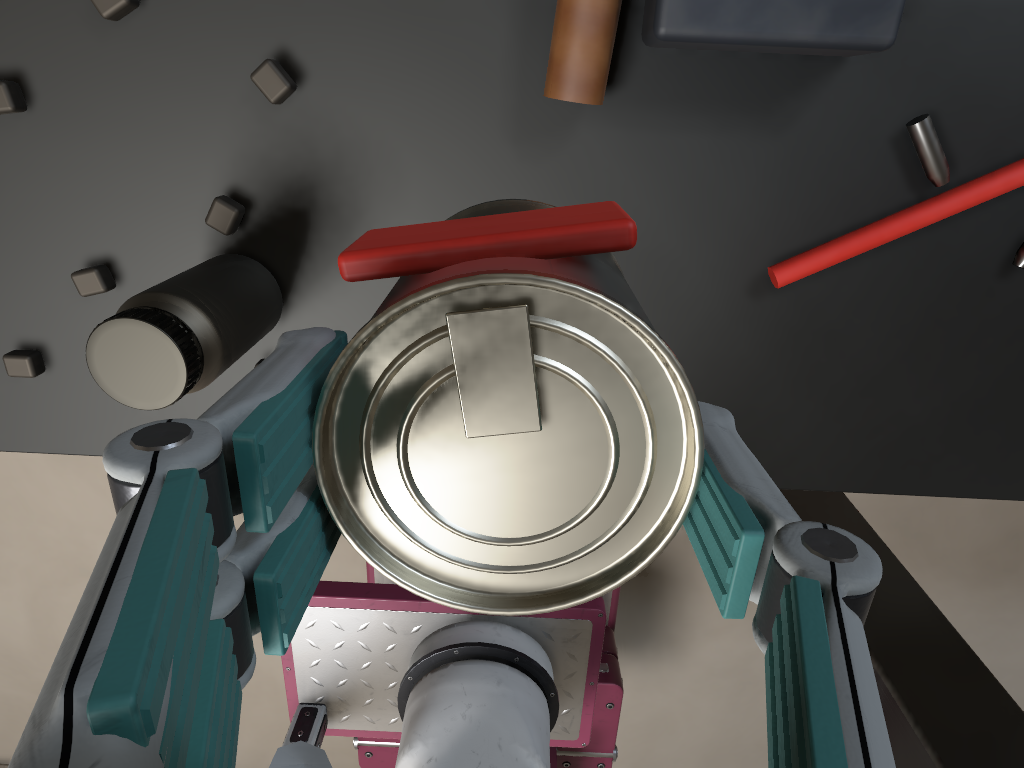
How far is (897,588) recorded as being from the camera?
819mm

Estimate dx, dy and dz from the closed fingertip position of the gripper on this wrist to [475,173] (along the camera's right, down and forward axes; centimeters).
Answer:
(-2.8, -18.4, 37.6)

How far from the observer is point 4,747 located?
1.923 meters

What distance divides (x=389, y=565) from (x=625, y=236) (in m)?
0.079

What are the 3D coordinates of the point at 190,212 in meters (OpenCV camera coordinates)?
(-0.265, -0.141, 0.525)

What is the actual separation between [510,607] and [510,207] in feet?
0.339

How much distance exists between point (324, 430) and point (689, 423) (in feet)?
0.216

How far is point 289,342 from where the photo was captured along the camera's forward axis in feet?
0.415

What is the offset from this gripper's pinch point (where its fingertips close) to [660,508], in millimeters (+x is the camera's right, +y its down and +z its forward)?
(30, 8, -8)

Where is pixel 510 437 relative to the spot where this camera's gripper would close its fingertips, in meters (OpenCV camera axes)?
(0.001, -0.006, -0.013)

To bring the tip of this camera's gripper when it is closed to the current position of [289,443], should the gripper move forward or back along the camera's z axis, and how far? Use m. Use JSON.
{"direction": "back", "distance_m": 0.026}

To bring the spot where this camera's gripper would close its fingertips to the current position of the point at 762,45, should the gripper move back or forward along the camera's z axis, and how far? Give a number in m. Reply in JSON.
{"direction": "forward", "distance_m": 0.289}

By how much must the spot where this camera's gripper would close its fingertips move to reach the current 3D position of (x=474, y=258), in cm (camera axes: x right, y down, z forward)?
(-0.6, -3.9, -1.5)

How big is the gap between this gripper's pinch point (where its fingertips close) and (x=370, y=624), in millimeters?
612

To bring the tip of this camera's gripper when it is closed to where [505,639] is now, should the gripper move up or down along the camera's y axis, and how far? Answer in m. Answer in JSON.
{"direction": "down", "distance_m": 0.245}

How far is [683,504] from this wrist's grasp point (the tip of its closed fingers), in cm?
3.6

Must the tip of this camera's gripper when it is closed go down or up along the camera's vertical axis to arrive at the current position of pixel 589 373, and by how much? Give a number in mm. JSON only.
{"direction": "up", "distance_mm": 18}

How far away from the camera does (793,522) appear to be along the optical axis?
0.331 feet

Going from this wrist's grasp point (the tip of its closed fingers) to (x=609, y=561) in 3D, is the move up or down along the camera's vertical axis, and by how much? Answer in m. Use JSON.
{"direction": "down", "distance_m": 0.020}

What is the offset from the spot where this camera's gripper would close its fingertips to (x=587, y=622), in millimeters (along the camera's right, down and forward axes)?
(80, 234, 536)
